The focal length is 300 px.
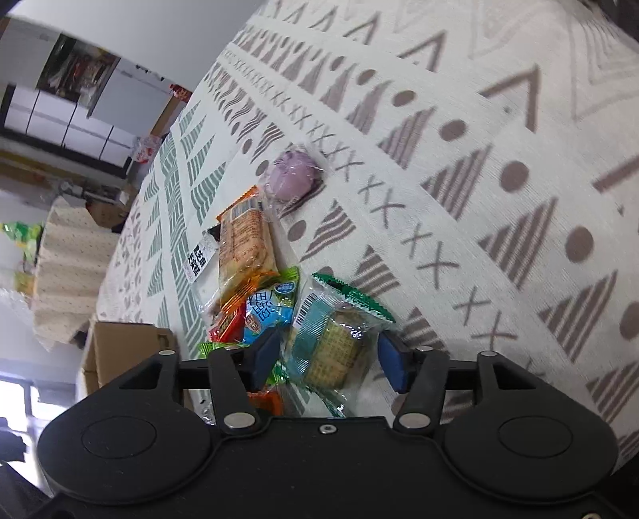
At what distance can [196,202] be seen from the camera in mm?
331

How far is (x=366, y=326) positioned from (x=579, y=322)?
97 mm

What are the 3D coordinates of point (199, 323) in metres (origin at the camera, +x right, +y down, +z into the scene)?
(-0.125, 0.059, 0.268)

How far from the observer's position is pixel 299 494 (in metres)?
0.038

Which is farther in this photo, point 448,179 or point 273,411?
point 273,411

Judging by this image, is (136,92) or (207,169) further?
(136,92)

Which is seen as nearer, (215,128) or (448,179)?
(448,179)

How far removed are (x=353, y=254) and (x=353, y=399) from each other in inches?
3.24

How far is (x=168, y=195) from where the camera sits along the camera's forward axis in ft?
1.375

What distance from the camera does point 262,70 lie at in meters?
0.306

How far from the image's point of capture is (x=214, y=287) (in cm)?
23.2

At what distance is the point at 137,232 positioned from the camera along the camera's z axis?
52.0cm

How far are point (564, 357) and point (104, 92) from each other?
2.867 metres

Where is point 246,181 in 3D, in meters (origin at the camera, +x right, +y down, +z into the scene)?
(-0.078, -0.077, 0.270)

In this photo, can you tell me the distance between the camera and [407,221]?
15.4cm

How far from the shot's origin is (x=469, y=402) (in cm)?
10.8

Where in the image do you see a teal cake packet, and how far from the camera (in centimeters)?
(332, 339), 13.0 centimeters

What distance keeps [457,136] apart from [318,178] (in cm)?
10.1
